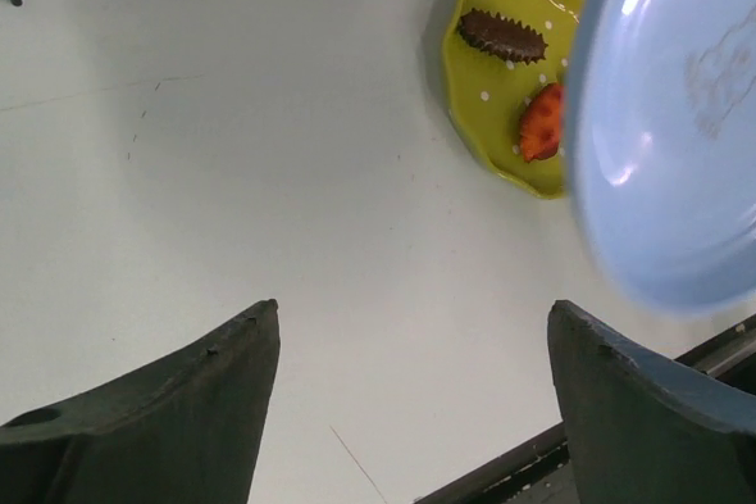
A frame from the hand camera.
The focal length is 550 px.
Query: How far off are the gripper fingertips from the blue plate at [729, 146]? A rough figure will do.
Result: 16 centimetres
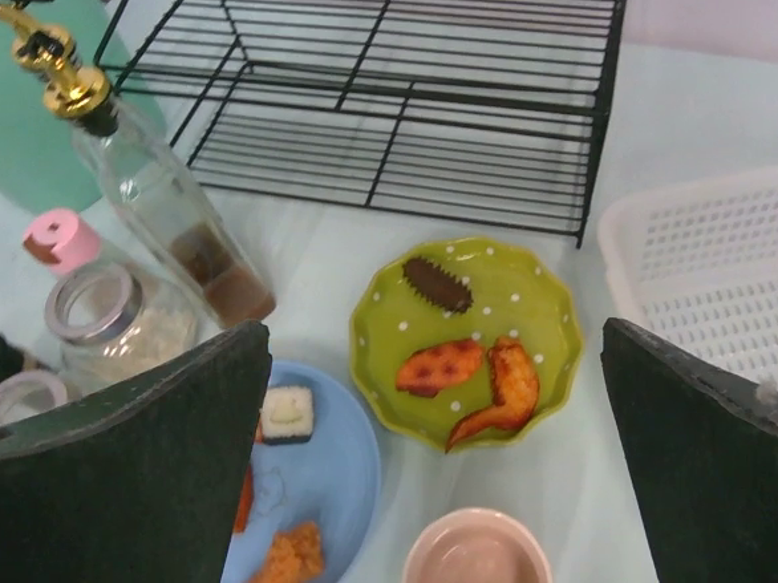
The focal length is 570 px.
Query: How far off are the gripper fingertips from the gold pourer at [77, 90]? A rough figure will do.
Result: 28 centimetres
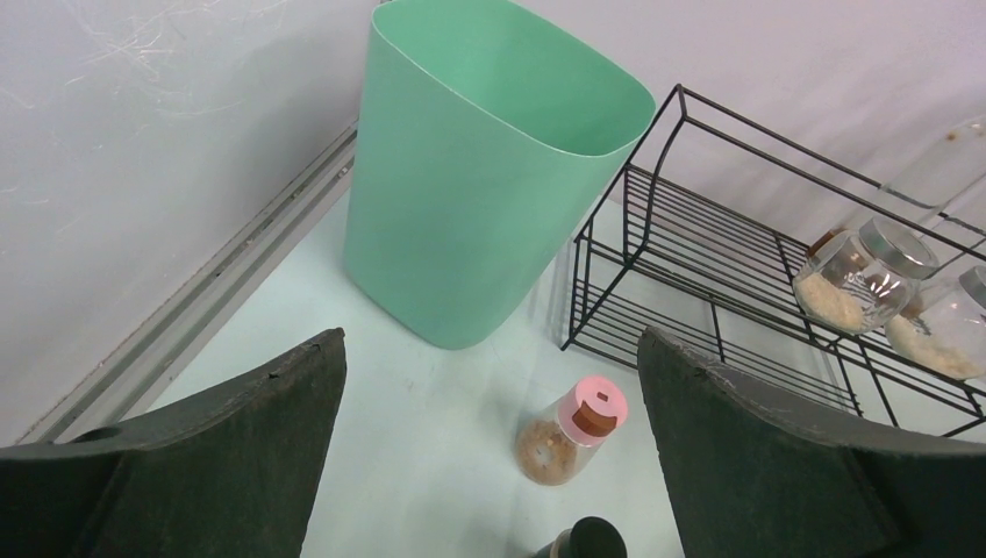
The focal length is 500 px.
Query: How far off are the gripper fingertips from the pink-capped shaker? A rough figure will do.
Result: 29 centimetres
